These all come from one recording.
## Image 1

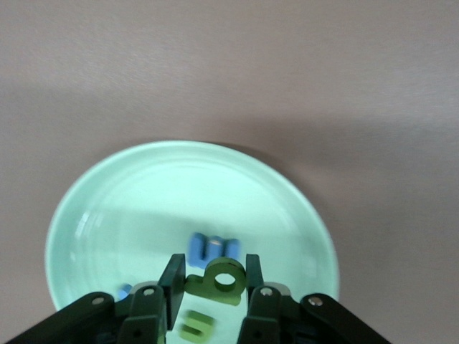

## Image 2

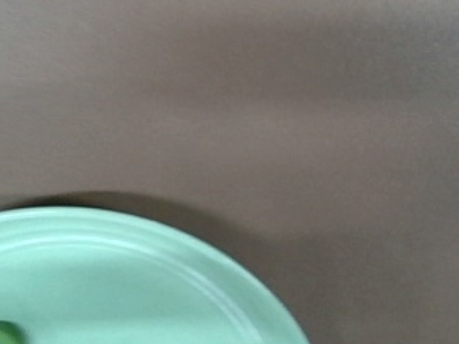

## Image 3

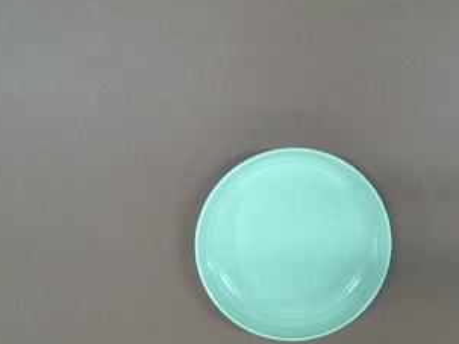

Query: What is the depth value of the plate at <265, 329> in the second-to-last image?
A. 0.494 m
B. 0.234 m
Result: B. 0.234 m
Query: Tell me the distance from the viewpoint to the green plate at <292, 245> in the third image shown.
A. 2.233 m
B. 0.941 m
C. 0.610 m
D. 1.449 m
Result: C. 0.610 m
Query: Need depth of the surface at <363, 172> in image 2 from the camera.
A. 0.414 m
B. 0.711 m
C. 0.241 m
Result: C. 0.241 m
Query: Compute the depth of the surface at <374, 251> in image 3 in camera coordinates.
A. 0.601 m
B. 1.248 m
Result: A. 0.601 m
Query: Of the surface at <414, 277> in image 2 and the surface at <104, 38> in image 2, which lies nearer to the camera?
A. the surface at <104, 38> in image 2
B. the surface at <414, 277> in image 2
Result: A. the surface at <104, 38> in image 2
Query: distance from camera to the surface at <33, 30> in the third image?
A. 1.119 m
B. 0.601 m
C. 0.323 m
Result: B. 0.601 m
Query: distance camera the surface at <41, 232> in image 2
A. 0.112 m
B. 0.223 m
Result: B. 0.223 m
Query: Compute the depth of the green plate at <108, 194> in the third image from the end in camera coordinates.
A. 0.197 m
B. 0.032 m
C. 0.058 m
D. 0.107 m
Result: A. 0.197 m
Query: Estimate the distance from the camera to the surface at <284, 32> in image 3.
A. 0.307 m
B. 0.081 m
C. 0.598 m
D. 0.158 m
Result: C. 0.598 m
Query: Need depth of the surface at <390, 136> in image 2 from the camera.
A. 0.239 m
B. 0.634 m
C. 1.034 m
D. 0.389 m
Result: A. 0.239 m
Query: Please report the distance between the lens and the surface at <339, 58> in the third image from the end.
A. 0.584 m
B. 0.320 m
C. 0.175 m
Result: C. 0.175 m
